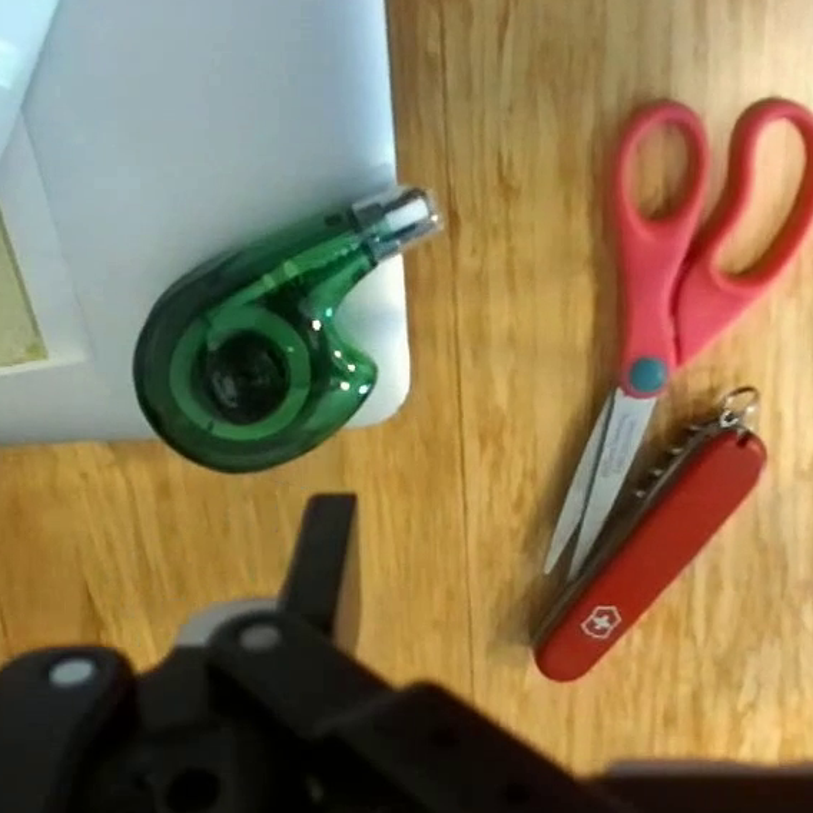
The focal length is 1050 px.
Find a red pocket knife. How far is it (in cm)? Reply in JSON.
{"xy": [696, 490], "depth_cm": 27.2}
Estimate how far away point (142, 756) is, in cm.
11.0
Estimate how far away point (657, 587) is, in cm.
28.5
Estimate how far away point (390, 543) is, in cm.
29.7
